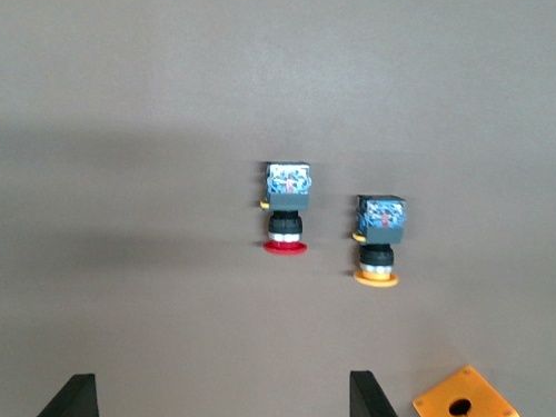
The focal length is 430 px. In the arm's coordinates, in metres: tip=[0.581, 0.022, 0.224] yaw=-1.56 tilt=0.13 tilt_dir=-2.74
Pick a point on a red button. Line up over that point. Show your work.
Red button: pixel (286, 216)
Where the gripper would land: (224, 232)
Offset right in the image ~ 0.052 m
Offset up in the image ~ 0.018 m
Image right, in the arm's axes = (cos(yaw), sin(yaw)) = (cos(-1.56), sin(-1.56)) = (0.011, -1.000)
Image up, in the arm's axes = (-sin(yaw), cos(yaw)) = (1.000, 0.011)
Move = offset right * image right + offset up * image up = 0.052 * (0.011, -1.000) + 0.018 * (1.000, 0.011) = (0.019, -0.052) m
New position = tip + move = (0.581, 0.022) + (0.019, -0.052) = (0.600, -0.030) m
Length of the move = sqrt(0.019**2 + (-0.052)**2) = 0.055 m
Lined up before the move (within 0.02 m)? 0.055 >= 0.02, so no
